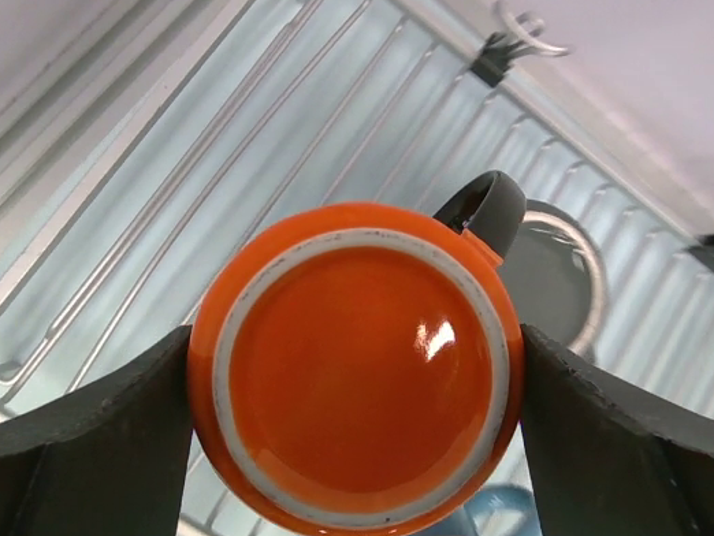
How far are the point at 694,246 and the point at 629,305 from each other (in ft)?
0.22

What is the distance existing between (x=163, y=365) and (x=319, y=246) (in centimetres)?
4.3

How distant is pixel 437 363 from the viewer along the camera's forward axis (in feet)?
0.42

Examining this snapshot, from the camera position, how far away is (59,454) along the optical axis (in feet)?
0.26

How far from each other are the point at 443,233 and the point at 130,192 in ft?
0.83

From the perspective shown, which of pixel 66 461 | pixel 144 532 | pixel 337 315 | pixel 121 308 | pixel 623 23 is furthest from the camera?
pixel 623 23

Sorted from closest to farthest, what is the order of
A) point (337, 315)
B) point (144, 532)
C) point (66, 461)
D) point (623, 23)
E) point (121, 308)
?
point (66, 461)
point (144, 532)
point (337, 315)
point (121, 308)
point (623, 23)

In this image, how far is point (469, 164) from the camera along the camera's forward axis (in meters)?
0.37

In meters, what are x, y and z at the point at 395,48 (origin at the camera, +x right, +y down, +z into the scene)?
(0.027, -0.150, 0.365)

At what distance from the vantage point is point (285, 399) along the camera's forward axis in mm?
126

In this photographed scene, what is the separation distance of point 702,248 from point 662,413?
302 mm

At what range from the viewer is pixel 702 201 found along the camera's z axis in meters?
0.43

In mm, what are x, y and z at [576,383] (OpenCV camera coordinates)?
(41, 21, 97)

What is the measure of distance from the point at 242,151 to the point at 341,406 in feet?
0.80

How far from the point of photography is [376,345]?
12.8 cm

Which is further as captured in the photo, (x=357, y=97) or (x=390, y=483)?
(x=357, y=97)

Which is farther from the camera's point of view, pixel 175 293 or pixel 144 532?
pixel 175 293

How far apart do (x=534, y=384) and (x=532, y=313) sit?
121 millimetres

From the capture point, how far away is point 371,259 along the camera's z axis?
126mm

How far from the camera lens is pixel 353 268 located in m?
0.13

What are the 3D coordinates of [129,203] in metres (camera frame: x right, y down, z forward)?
(-0.136, -0.039, 0.321)

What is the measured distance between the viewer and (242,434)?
0.403ft
